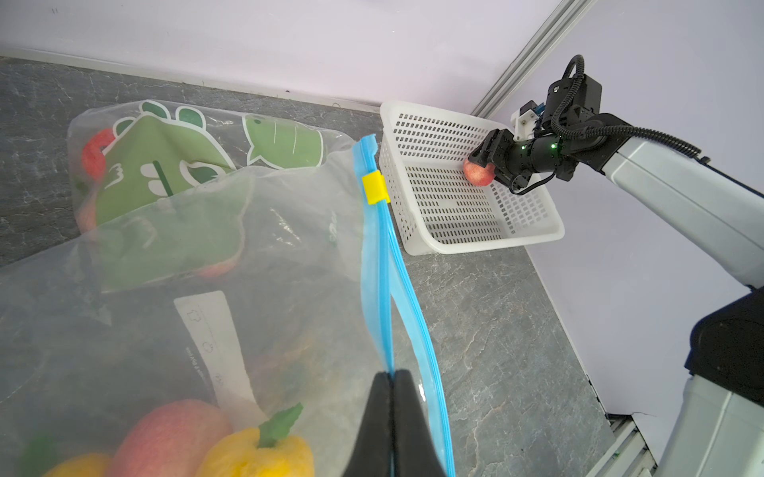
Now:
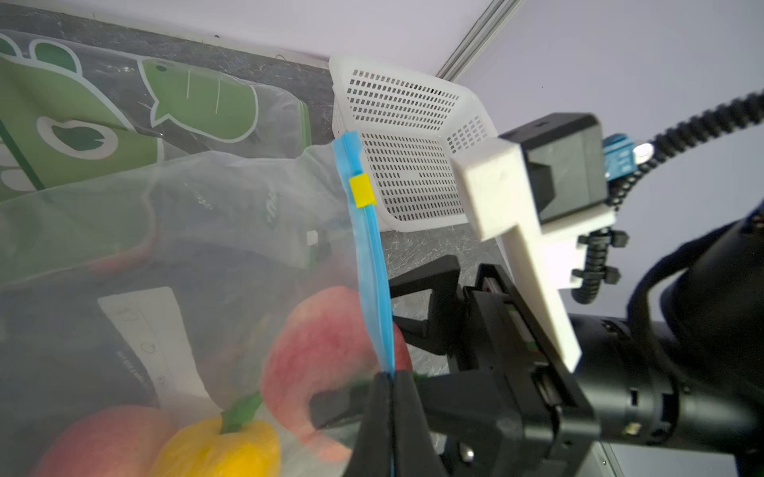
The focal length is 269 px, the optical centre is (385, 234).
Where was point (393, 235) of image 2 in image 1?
[432, 258]
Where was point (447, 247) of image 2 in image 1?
[484, 272]
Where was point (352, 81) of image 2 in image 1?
[398, 123]
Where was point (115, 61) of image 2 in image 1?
[227, 118]
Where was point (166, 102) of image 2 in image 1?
[259, 147]
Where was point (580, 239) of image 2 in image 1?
moved
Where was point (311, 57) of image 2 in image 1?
[363, 104]
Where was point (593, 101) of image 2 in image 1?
hidden
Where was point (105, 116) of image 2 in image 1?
[217, 158]
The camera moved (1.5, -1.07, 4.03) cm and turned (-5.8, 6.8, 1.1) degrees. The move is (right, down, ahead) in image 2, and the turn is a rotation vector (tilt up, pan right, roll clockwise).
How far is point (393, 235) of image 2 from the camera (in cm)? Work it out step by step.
Match in image 1: (432, 258)
Lens distortion: small
Without the rotation = (432, 258) rotated by (5.8, -6.8, -1.1) degrees = (400, 230)
Parallax in x = 400 − 393 = 7 px, too small to triangulate
Estimated depth ≈ 45.0 cm
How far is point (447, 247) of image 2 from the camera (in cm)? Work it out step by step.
Match in image 1: (484, 272)
Lens distortion: small
Without the rotation = (484, 272) rotated by (5.8, -6.8, -1.1) degrees = (449, 242)
Parallax in y = 242 − 247 = -5 px, too small to triangulate
Estimated depth ≈ 50.8 cm
